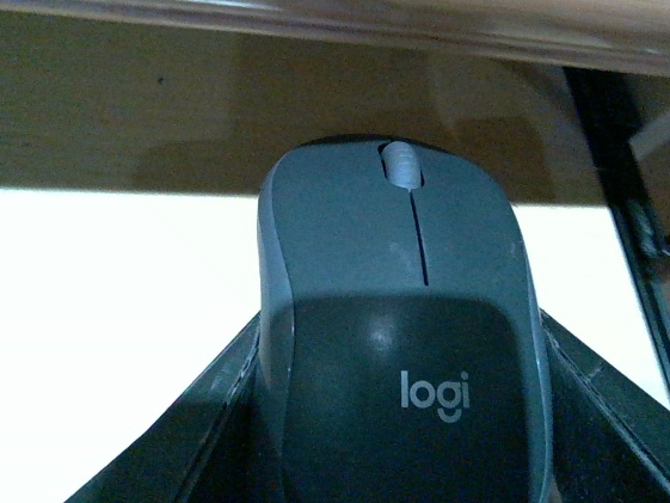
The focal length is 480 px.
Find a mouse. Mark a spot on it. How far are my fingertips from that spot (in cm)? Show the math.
Where the fingertips would meet: pixel (393, 328), depth ≈ 10.0 cm
Mouse: pixel (401, 388), depth ≈ 7.4 cm
Forward = object depth - fingertip depth = 7.4 - 10.0 = -2.6 cm
Right of the fingertips ≈ -0.1 cm
Down from the fingertips ≈ 0.4 cm
Straight-line distance = √(forward² + right² + down²) = √((-2.6)² + (-0.1)² + 0.4²) = 2.6 cm
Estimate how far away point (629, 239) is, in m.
0.14
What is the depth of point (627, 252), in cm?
14.0
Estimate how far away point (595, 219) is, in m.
0.14
